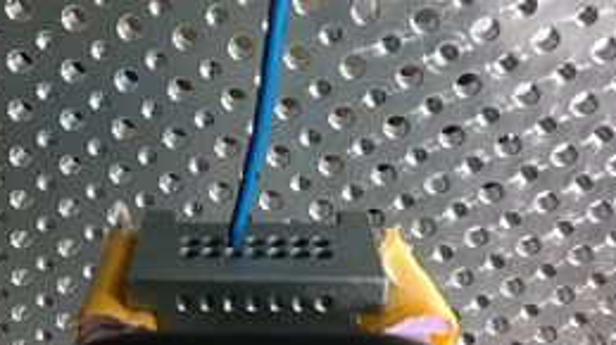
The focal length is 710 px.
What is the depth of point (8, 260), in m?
0.308
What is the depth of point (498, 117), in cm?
25.5
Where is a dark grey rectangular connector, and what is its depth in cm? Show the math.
Location: (293, 281)
Opposite edges: (129, 271), (384, 274)
Size in pixels = √((384 - 129)² + (274 - 271)²) = 255 px
Actual size ≈ 4.1 cm
Distance from the camera = focal length × actual size / size in pixels = 710 × 4.1 / 255 = 11.4 cm
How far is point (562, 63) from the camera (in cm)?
24.4
